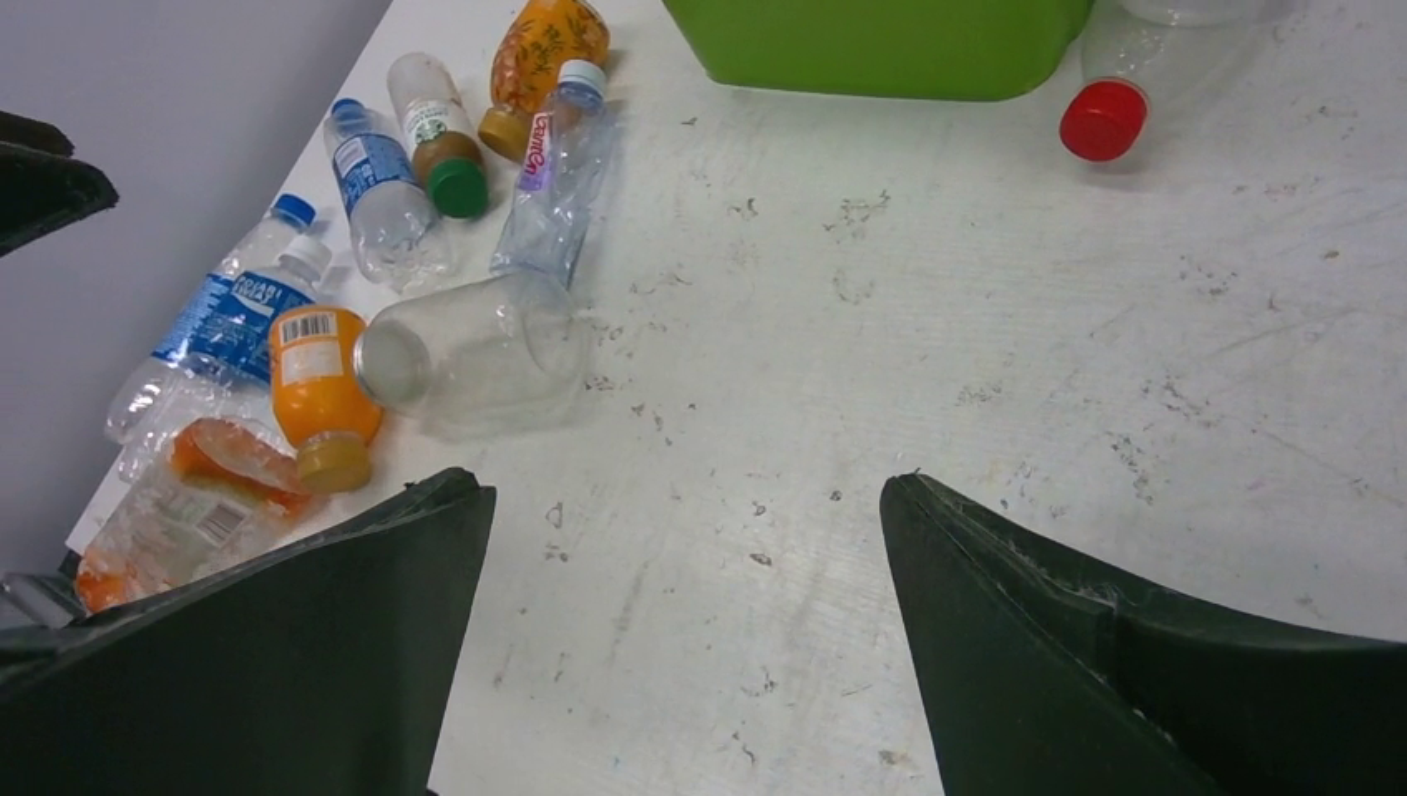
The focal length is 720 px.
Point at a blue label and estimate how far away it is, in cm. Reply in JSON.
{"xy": [369, 158], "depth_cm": 53.1}
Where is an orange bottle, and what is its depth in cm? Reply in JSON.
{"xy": [324, 410], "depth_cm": 43.9}
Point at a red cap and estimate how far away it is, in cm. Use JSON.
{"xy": [1105, 115], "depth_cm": 30.3}
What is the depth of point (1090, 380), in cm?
30.2
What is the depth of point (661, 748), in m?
0.314
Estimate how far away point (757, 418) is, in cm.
36.3
